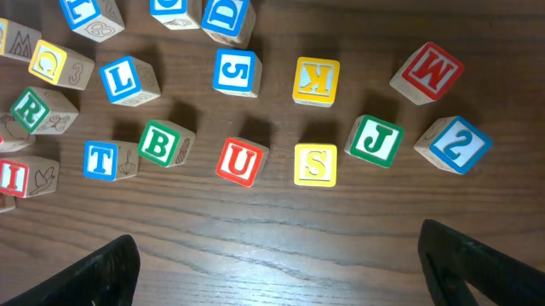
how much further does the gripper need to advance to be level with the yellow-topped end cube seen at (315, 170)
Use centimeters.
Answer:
10.4
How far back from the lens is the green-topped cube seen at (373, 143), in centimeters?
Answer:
19.2
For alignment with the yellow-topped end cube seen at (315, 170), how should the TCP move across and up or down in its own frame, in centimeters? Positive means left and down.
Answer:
[-3.2, 2.4]
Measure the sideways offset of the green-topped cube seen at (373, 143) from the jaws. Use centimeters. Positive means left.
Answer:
-7.1
